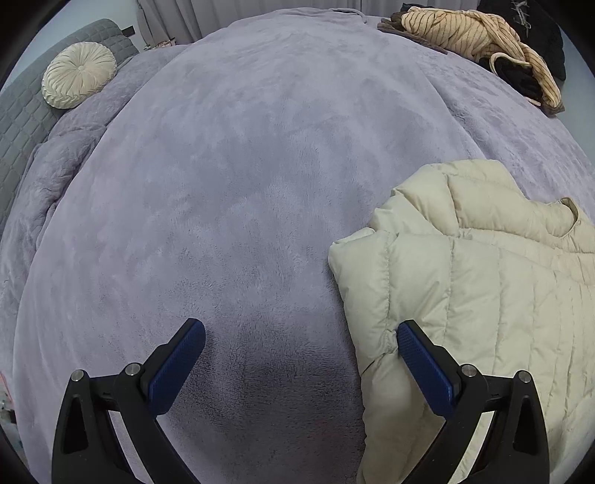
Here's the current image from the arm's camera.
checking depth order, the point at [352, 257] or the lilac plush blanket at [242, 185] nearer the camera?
point at [352, 257]
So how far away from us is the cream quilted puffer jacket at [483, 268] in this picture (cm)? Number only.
9.8
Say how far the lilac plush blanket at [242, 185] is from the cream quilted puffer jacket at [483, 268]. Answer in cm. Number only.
17.7
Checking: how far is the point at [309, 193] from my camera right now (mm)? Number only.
165
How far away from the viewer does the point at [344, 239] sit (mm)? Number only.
129
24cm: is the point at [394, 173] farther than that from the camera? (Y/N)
N
